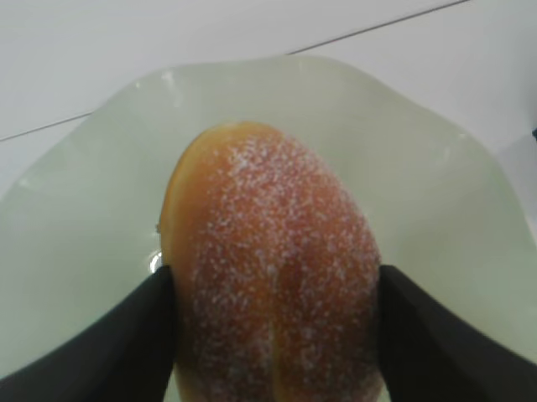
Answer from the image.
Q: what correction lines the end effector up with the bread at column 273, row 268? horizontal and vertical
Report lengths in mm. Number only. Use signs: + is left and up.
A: [1, 20]
